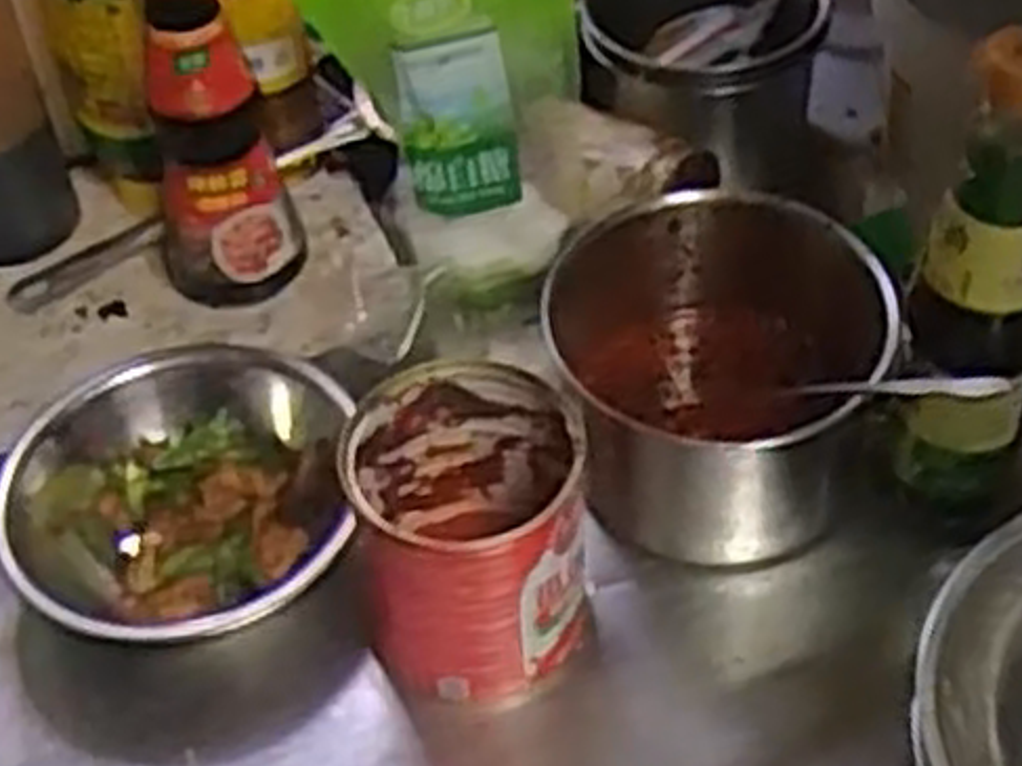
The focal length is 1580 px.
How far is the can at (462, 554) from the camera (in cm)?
69.2
